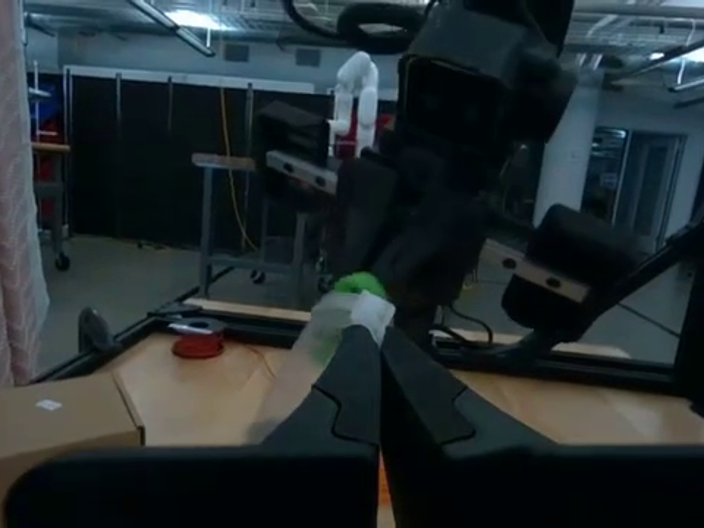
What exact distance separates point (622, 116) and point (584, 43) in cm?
90.0

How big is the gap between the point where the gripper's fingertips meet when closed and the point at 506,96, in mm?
138

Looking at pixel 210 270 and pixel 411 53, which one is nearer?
pixel 411 53

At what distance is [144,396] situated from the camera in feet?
1.57

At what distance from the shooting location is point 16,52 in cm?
115.6

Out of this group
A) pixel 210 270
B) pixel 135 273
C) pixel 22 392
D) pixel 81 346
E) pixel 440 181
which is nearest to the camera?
pixel 440 181

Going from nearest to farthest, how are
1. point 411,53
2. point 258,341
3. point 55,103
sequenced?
1. point 411,53
2. point 258,341
3. point 55,103

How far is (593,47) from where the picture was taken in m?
4.65

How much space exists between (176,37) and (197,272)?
2.76 m

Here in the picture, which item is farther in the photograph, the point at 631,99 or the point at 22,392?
the point at 631,99

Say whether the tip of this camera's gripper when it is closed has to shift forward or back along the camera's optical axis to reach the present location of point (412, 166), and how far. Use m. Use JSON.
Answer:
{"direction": "forward", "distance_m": 0.118}

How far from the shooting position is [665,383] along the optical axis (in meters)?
0.62

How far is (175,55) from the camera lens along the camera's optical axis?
197.56 inches

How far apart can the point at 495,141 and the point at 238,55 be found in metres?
5.47

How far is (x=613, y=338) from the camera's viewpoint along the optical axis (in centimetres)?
321.9

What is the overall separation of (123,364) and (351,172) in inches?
17.73

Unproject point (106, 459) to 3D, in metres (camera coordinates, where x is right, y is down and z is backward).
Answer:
(-0.018, 0.015, -0.034)

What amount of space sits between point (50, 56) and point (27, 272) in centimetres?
491.5

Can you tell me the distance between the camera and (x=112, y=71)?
457.3cm

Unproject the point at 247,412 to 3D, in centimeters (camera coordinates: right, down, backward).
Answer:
(-10.4, 14.8, -46.6)

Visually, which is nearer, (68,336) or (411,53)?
(411,53)

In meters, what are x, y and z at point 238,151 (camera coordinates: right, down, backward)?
(-1.092, -1.076, -4.529)

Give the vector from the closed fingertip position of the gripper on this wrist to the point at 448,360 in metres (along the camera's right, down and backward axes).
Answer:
(0.120, 0.107, -0.521)

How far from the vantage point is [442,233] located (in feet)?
0.68

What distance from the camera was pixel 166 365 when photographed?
554 millimetres

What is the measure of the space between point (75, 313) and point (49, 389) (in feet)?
9.18

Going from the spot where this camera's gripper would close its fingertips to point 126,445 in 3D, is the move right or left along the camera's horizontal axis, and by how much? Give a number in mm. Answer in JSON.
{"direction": "left", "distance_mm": 164}
